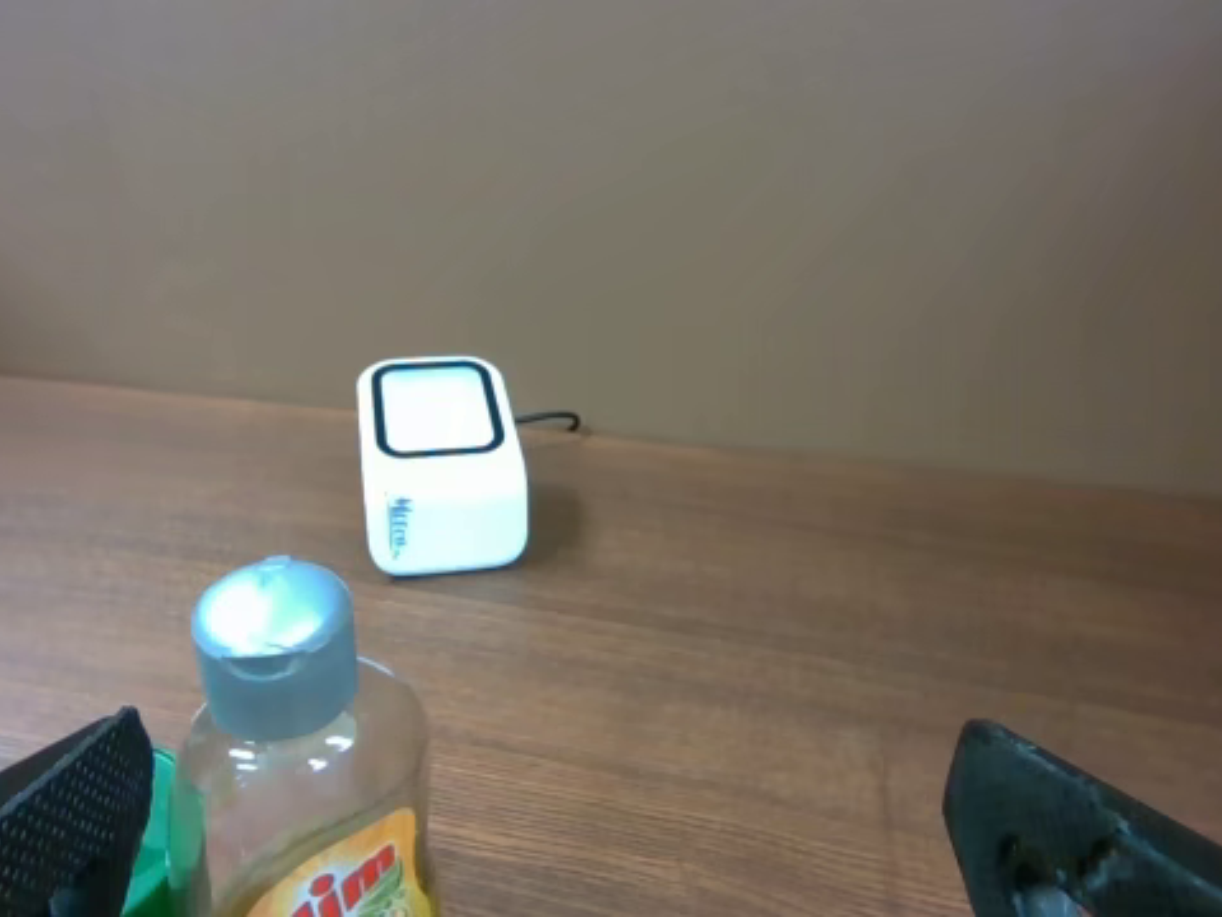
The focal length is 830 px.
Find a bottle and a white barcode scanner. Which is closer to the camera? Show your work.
Bottle: pixel (299, 780), depth ≈ 16.9 cm
White barcode scanner: pixel (441, 457), depth ≈ 46.4 cm
Depths: 16.9 < 46.4
Closer to the camera: bottle
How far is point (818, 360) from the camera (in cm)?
59.9
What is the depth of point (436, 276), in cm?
63.1
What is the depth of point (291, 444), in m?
0.629
